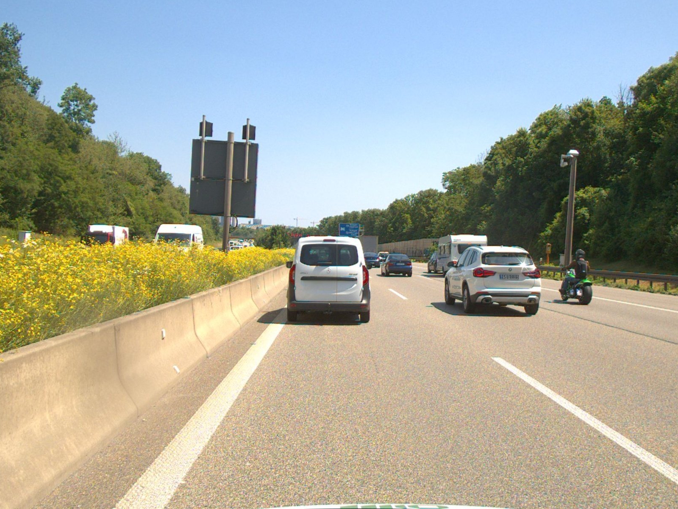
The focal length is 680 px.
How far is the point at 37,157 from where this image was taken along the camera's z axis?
76.6m

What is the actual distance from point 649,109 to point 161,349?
185ft

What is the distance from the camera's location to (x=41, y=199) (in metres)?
74.5

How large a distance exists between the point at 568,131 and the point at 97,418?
7604 cm

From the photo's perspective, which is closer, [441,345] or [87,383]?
[87,383]

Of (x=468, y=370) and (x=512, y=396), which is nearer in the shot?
(x=512, y=396)

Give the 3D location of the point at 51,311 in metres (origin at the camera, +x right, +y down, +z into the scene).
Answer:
(-2.32, 0.44, 5.58)

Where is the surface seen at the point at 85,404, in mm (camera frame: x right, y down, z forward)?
(-1913, 1075, 5225)

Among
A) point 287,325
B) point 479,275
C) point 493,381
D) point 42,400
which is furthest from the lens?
point 479,275

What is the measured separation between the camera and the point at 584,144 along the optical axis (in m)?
73.2

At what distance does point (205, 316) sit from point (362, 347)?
250 centimetres

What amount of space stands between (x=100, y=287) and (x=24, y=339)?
5.26 ft

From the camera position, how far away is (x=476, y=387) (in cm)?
785

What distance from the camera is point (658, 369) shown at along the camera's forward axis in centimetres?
906

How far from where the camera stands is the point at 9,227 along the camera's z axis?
244 feet

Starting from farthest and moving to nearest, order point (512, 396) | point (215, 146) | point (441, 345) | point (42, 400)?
point (215, 146) > point (441, 345) > point (512, 396) > point (42, 400)

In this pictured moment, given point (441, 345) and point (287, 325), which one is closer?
point (441, 345)

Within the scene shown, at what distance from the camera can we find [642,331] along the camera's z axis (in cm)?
1352

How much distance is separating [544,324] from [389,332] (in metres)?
3.88

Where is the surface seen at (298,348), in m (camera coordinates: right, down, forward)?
(-0.63, 1.41, 10.73)

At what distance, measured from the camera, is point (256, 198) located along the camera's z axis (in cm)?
1921

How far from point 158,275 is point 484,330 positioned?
22.7 ft

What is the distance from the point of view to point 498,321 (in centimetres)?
1522
